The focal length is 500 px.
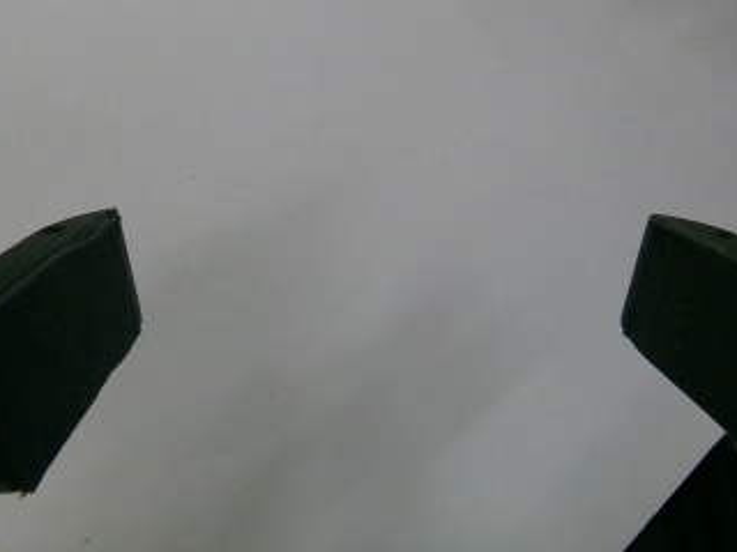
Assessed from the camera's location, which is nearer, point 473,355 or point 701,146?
point 473,355

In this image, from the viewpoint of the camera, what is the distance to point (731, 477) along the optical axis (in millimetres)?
163

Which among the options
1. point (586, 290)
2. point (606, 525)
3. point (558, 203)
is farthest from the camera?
point (558, 203)

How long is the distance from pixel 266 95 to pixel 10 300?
20.0cm

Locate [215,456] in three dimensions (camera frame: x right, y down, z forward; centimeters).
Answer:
(-4.8, 5.6, 15.4)

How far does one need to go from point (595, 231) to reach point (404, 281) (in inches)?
3.40

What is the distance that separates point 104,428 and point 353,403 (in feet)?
0.26

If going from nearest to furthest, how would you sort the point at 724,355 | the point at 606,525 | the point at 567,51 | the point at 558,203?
the point at 724,355
the point at 606,525
the point at 558,203
the point at 567,51

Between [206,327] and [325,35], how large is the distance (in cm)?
17.8

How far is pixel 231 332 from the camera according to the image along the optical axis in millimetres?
176

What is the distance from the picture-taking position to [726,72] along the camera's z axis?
276 millimetres

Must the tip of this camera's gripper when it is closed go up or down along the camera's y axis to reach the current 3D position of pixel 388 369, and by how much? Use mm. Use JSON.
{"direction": "down", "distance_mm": 37}

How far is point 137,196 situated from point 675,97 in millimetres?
268

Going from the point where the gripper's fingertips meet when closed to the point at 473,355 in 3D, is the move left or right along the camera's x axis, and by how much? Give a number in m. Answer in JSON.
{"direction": "right", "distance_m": 0.036}

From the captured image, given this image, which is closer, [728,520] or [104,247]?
[104,247]

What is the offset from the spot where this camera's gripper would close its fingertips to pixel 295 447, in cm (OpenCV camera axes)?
(-2.4, 5.9, 5.0)

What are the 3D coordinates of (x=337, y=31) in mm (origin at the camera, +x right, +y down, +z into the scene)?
(-17, -133, 271)

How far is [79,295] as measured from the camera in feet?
0.25

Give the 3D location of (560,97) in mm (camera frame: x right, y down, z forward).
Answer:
(97, -90, 255)

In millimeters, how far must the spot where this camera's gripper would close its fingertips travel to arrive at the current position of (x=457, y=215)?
111

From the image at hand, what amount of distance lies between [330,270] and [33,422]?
5.19 inches

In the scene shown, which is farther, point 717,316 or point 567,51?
point 567,51

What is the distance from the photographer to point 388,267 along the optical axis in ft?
0.64

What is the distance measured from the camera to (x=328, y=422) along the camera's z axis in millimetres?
162

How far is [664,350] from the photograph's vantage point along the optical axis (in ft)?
0.28

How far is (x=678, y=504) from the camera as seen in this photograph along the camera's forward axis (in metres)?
0.16

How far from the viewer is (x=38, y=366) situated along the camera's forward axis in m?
0.07
